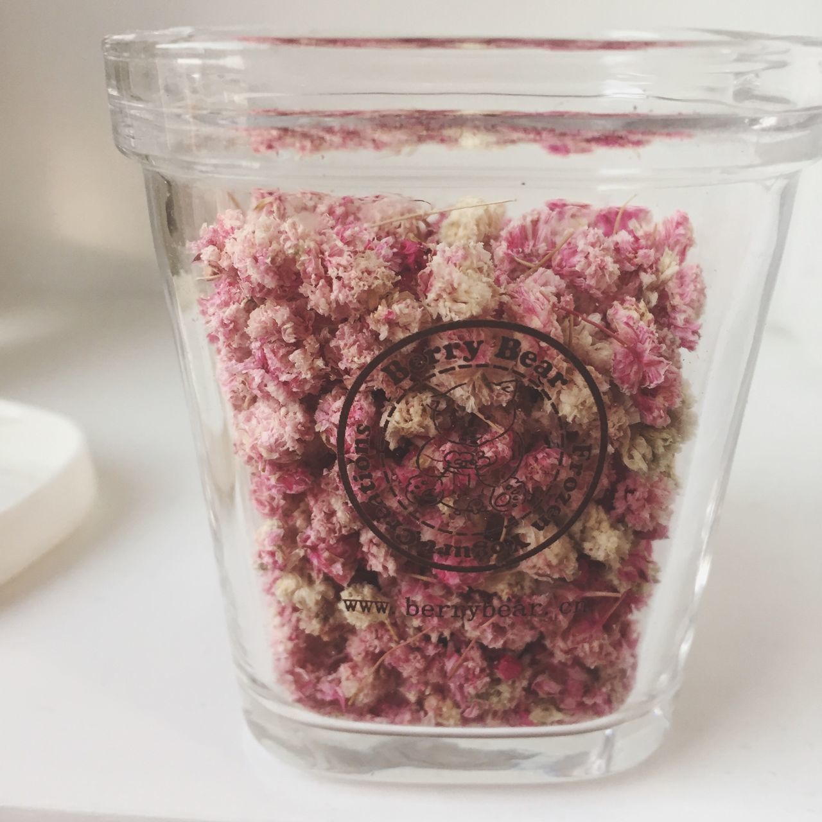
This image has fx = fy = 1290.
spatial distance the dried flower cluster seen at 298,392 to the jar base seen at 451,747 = 4.5 cm
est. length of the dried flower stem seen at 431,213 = 1.4 cm
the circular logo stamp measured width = 2.6 cm
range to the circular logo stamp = 12.4 cm
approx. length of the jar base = 4.5 cm
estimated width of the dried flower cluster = 5.1 cm
